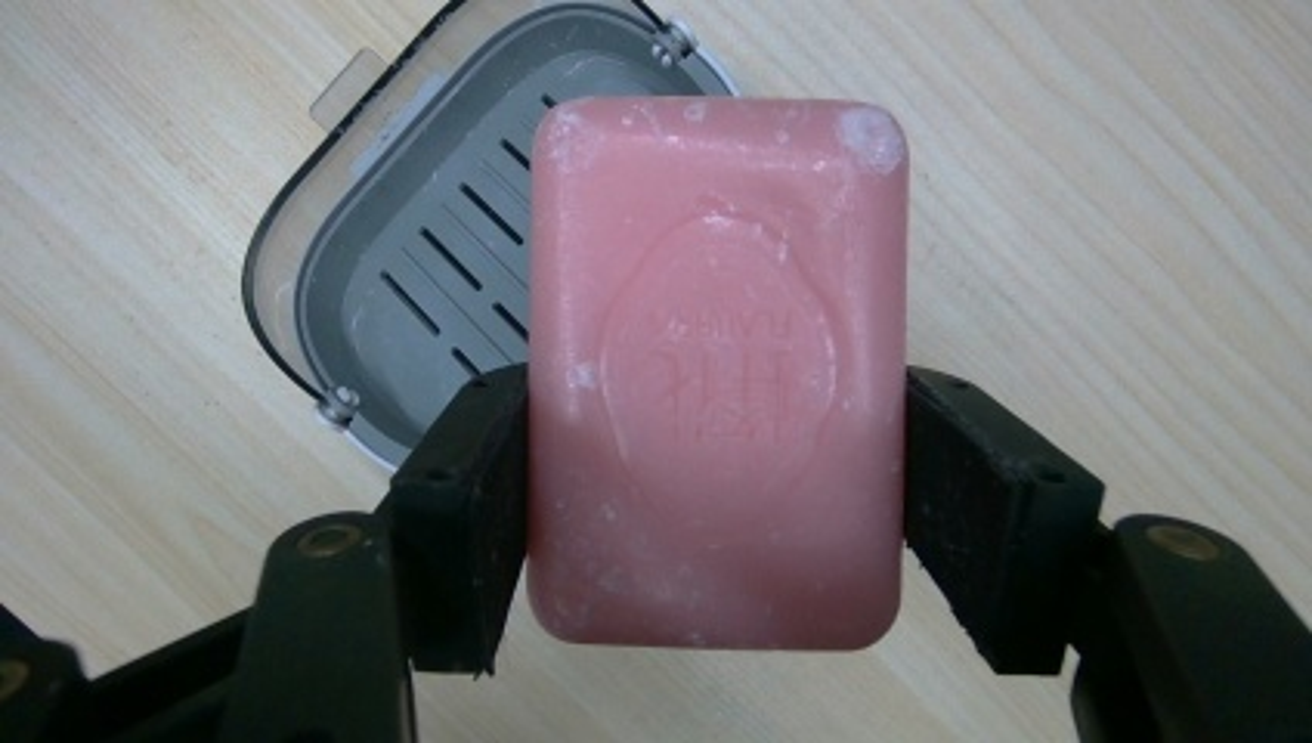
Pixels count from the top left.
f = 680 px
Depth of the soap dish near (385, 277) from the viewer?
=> 18.6 cm
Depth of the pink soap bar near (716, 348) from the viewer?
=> 8.6 cm
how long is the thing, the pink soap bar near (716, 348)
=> 7.0 cm
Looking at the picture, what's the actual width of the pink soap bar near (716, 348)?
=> 4.9 cm
